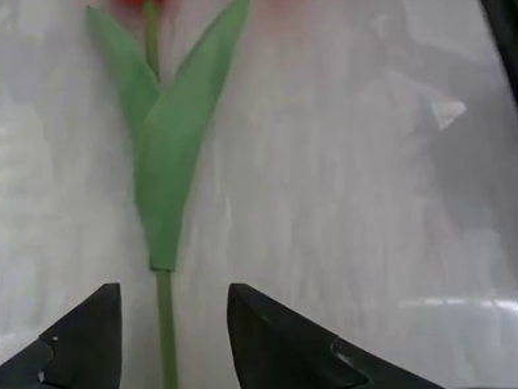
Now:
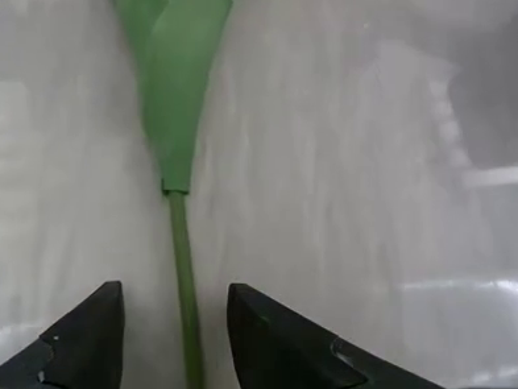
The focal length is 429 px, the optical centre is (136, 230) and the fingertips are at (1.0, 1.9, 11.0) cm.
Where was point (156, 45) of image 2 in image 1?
[150, 130]
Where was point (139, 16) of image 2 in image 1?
[134, 97]
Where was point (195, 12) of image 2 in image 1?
[187, 102]
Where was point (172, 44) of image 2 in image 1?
[164, 133]
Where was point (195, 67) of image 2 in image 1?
[184, 155]
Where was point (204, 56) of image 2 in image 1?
[194, 142]
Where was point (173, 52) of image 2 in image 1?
[161, 142]
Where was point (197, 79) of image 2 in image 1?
[186, 162]
